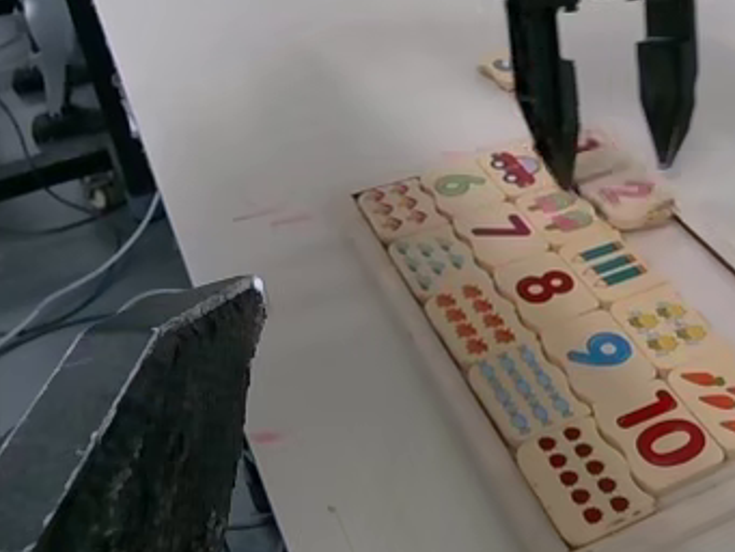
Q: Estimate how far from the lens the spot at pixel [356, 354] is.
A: I'd estimate 29.5 cm.
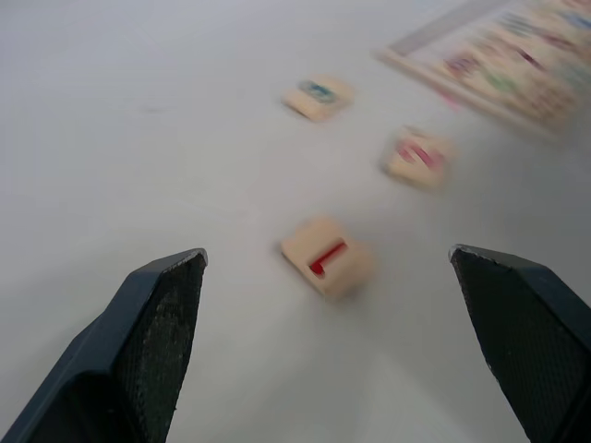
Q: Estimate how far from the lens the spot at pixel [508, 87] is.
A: I'd estimate 21.9 cm.
